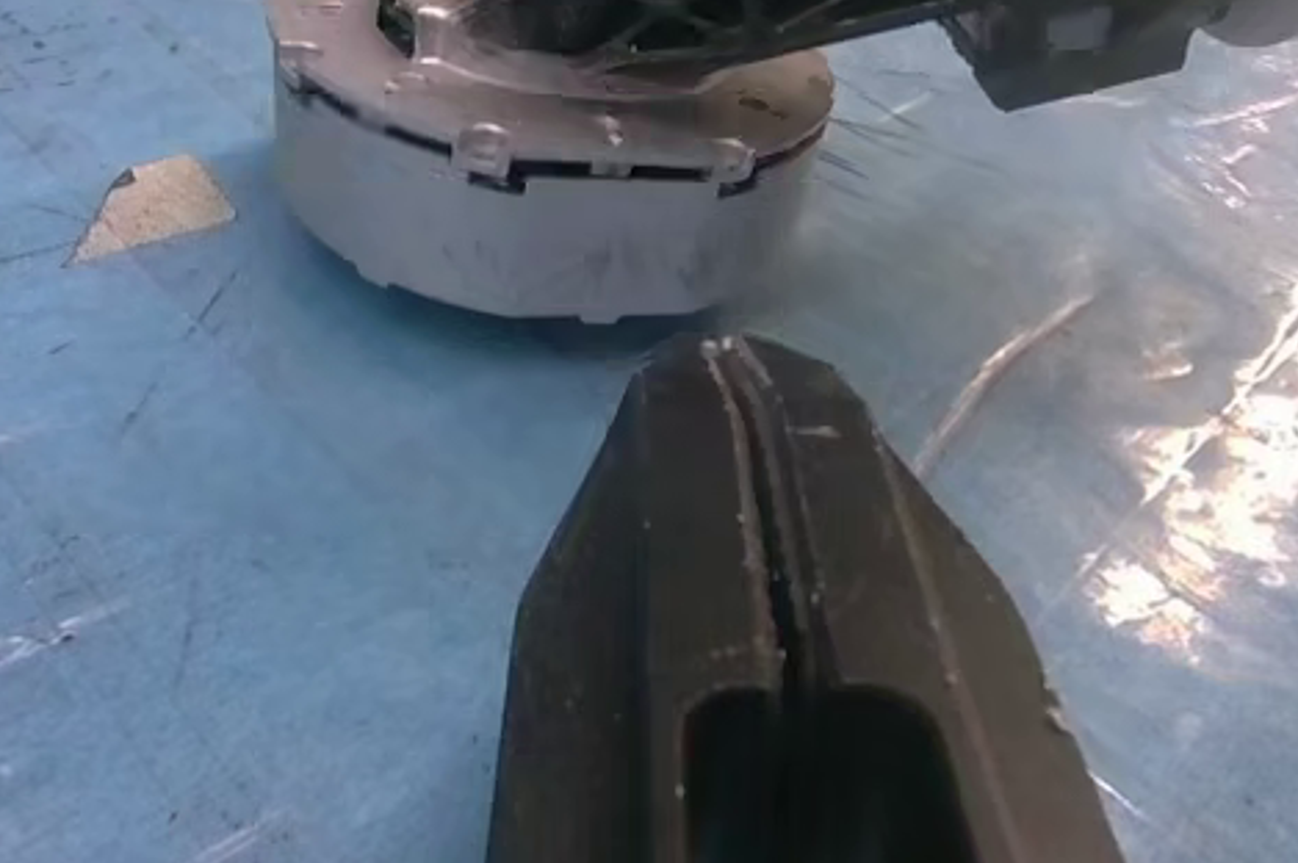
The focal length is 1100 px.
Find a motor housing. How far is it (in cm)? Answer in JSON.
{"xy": [527, 219], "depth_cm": 15.0}
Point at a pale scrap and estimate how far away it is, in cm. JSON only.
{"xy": [153, 208], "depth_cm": 18.8}
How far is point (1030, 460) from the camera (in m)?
0.173
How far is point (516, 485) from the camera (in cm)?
14.8
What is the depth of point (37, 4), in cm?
24.5
